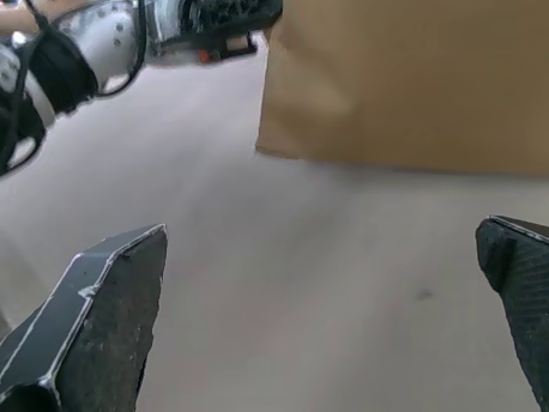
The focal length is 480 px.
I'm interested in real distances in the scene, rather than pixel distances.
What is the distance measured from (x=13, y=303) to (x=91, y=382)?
328mm

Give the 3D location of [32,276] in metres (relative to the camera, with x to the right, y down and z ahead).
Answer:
(-0.181, 0.053, 0.357)

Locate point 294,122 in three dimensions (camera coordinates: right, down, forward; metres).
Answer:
(0.014, -0.057, 0.320)

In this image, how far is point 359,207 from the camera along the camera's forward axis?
30.2 centimetres

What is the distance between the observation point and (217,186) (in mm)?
358

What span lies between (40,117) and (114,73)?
0.072 m

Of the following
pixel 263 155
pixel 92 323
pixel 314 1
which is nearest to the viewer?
pixel 92 323

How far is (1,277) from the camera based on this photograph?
0.370m

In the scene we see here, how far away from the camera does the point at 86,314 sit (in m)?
0.065

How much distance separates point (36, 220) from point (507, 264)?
0.398 meters

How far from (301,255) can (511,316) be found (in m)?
0.201

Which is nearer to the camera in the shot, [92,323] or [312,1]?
[92,323]

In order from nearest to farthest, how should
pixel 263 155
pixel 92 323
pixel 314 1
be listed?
1. pixel 92 323
2. pixel 314 1
3. pixel 263 155

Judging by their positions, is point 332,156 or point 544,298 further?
point 332,156

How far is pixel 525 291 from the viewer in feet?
0.280

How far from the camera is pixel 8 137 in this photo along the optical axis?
0.993 ft

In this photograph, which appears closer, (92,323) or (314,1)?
(92,323)

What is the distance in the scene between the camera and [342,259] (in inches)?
10.97

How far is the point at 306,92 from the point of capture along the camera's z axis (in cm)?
30.1

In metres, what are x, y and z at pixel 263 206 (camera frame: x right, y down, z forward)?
(-0.008, 0.000, 0.330)

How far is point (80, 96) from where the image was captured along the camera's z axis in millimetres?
358

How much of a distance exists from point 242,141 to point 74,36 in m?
0.151
